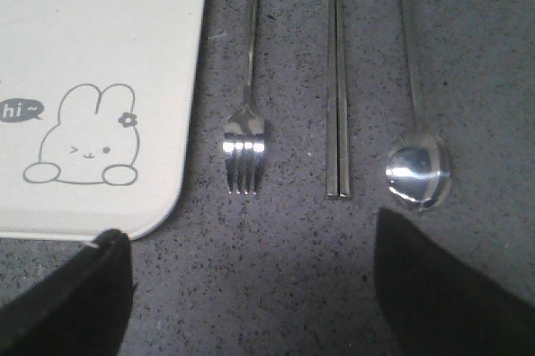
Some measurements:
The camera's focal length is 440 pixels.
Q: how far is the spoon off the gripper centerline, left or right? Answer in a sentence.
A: The horizontal offset in the image from the tool tip to the spoon is 9.5 cm right.
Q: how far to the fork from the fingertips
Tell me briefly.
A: Distance from the fingertips to the fork: 15.6 cm.
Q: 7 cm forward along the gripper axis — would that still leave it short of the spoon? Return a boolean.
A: True
